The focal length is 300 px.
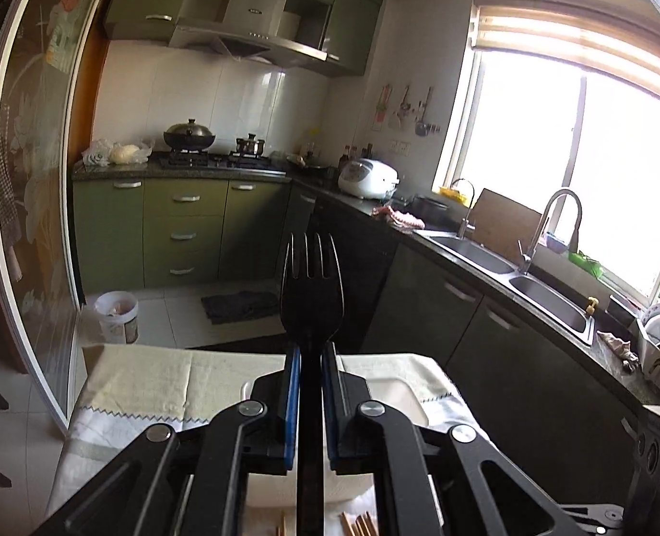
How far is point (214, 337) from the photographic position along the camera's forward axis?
143.7 cm

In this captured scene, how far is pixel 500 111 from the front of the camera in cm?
128.0

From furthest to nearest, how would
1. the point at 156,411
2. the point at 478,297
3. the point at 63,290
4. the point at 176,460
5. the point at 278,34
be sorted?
1. the point at 278,34
2. the point at 63,290
3. the point at 478,297
4. the point at 156,411
5. the point at 176,460

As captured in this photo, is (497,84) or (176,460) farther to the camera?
(497,84)

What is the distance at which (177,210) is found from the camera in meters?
1.40

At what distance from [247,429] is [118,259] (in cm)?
167.4

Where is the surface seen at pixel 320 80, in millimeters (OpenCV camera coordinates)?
(-48, -1492, 2013)

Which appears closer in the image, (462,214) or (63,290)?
(63,290)

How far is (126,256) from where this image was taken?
133.0 cm

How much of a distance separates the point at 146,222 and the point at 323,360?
156.8cm

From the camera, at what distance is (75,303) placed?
111.9cm

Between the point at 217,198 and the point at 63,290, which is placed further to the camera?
the point at 217,198

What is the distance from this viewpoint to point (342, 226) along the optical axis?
136.3cm

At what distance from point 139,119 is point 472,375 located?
221.1 cm

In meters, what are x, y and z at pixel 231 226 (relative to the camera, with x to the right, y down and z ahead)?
(-0.563, -0.244, 1.632)

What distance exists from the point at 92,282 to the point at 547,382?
6.819 ft

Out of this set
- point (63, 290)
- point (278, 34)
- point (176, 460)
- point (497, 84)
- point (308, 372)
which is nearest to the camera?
point (176, 460)

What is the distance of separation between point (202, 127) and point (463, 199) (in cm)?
150.1

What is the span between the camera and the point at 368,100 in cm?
182.3

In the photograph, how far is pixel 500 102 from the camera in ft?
4.15

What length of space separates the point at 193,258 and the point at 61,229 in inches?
31.47

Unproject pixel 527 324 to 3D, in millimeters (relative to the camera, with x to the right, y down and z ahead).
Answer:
(581, 156, 713)

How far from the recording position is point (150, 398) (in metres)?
0.30
